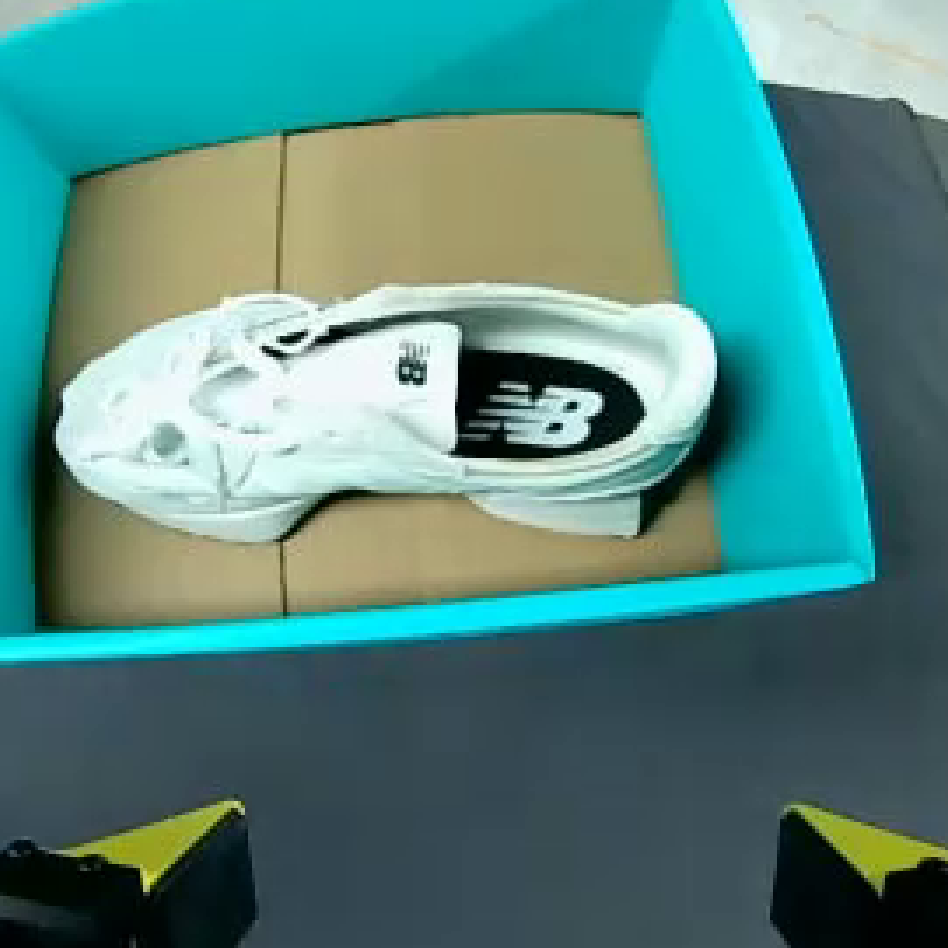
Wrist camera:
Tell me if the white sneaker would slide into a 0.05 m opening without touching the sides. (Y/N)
N.
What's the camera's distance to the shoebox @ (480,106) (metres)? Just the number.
0.366
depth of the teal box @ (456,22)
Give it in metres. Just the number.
0.295
